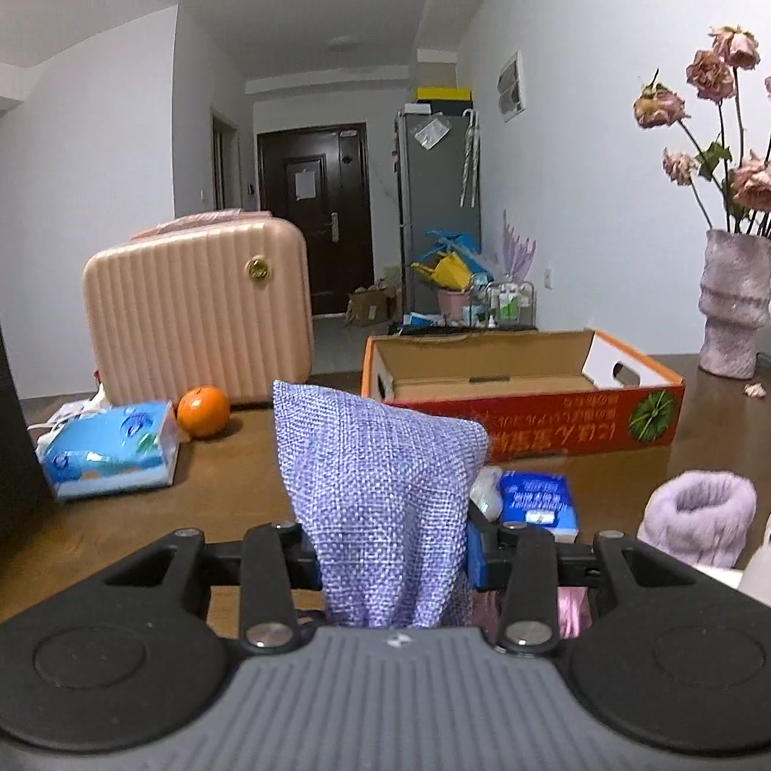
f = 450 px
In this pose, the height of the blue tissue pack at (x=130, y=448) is 6 centimeters.
